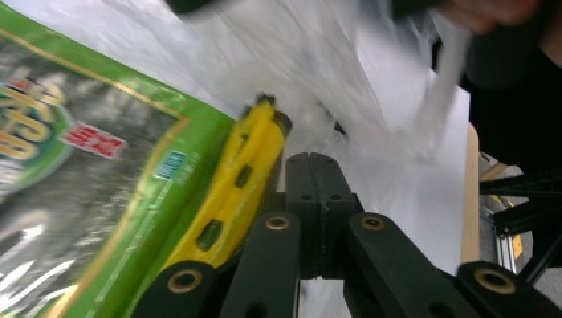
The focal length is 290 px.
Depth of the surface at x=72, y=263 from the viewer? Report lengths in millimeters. around 88 mm
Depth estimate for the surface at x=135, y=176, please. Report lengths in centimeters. around 10.8 cm
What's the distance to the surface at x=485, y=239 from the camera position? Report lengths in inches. around 49.5 in
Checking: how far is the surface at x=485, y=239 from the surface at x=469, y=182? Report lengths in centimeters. around 133.2 cm
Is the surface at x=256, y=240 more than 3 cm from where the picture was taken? yes
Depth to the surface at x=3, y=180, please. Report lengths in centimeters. around 9.3 cm
